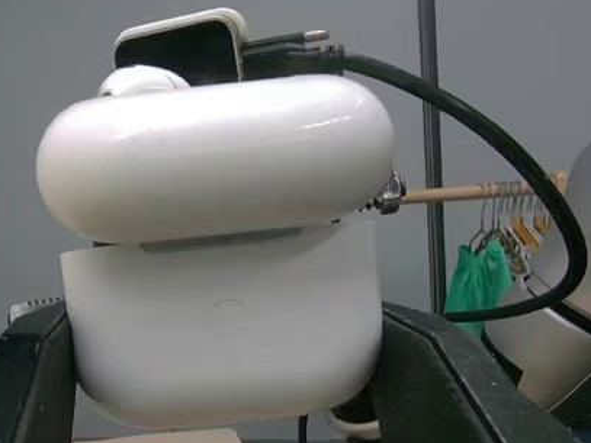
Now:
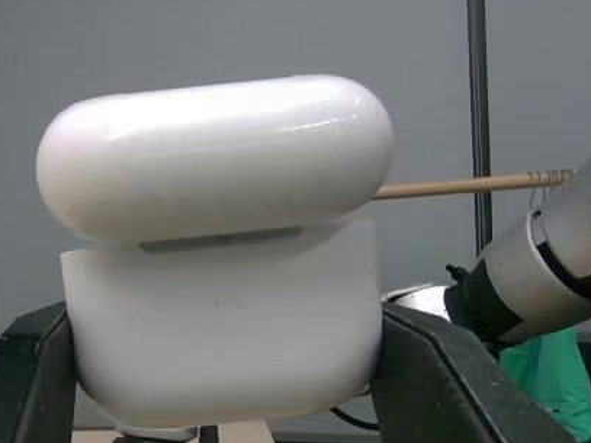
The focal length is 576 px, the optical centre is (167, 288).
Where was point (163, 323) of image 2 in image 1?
moved
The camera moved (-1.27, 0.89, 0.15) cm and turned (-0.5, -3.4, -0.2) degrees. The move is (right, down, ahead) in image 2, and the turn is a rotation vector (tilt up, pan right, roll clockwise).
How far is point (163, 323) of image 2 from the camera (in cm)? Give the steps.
In image 1: it moved, so can't triangulate
Estimated depth ≈ 8.8 cm
